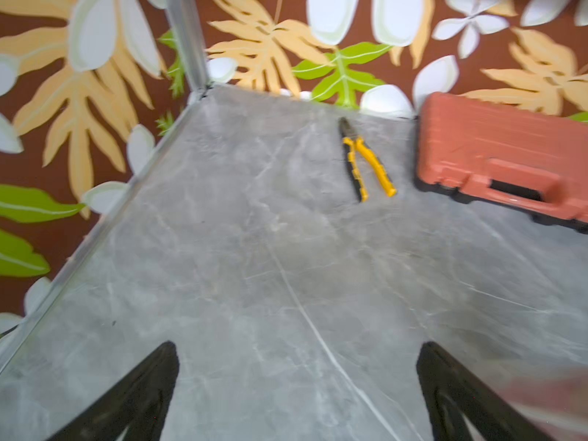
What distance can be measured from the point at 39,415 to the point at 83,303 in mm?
101

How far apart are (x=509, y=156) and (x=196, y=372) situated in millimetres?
495

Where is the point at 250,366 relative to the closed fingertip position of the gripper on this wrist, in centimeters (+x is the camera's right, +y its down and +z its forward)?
(-4.9, 9.9, 17.6)

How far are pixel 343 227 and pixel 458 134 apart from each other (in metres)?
0.23

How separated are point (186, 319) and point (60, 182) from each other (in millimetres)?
244

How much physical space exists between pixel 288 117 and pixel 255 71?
138mm

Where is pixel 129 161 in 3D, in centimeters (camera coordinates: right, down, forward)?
(-28.6, -9.7, 43.5)

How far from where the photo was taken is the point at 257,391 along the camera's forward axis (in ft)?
0.85

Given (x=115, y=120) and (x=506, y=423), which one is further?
(x=115, y=120)

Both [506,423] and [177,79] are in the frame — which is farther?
[177,79]

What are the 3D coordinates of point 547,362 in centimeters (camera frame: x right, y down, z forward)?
(28.9, 15.2, 27.8)

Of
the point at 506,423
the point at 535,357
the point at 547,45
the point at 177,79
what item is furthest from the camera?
the point at 177,79

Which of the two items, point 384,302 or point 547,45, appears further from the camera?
point 547,45

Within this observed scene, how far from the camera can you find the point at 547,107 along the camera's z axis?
1.419 ft

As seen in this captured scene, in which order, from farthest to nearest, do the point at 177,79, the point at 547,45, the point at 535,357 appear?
the point at 177,79
the point at 547,45
the point at 535,357

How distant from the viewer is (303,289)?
1.030 ft

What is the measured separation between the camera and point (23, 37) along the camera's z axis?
0.26m

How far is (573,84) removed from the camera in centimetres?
39.7

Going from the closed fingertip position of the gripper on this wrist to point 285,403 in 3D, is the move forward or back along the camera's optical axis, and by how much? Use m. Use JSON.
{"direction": "forward", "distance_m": 0.160}

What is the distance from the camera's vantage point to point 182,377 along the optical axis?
10.44 inches

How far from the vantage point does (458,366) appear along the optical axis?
0.08 metres

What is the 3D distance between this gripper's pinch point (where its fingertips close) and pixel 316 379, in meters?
0.20

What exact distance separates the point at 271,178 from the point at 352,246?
0.539 ft

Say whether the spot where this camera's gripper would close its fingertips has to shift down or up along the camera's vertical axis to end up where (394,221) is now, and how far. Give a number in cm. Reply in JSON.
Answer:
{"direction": "up", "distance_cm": 4.9}

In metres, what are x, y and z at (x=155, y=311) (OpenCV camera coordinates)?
(-0.165, 0.101, 0.298)

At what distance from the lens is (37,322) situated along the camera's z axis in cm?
29.2

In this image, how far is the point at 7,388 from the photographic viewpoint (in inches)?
10.14
